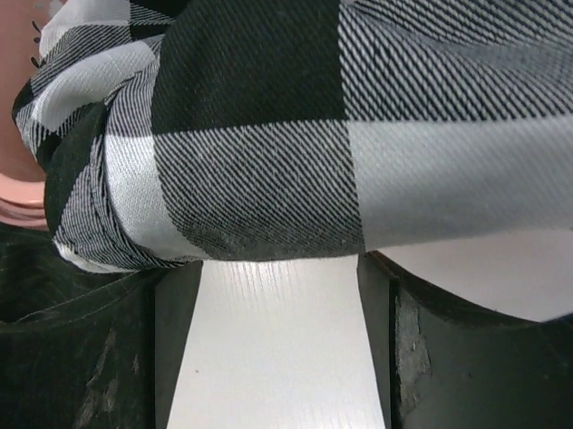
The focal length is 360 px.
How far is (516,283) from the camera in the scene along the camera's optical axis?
193 millimetres

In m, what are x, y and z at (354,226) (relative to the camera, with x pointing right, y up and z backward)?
(0.012, -0.002, -0.065)

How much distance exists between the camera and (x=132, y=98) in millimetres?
72

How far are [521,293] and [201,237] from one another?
19.1 cm

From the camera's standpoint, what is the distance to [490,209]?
0.059m

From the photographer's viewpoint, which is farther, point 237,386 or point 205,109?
point 237,386

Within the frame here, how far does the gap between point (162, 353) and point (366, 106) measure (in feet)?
0.293

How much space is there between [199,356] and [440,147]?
0.863ft

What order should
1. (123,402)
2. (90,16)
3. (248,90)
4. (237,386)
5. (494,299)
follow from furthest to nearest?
(237,386), (494,299), (90,16), (123,402), (248,90)

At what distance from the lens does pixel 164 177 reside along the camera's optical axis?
6.7 cm

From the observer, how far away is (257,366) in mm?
250

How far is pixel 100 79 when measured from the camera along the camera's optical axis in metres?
0.105

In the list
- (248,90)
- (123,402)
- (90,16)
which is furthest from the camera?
(90,16)

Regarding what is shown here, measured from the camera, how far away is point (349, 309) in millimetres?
230

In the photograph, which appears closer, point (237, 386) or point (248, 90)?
point (248, 90)

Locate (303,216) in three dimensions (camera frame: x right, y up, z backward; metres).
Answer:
(0.003, 0.000, -0.065)

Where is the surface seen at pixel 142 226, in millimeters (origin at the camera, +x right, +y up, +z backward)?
(-30, -3, -75)

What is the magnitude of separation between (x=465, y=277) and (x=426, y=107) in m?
0.180

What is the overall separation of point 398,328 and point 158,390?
6.9 centimetres

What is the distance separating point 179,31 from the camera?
0.066 meters

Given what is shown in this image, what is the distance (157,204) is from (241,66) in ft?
0.102

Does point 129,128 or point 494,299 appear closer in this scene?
point 129,128

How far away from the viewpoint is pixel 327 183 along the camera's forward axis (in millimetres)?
61
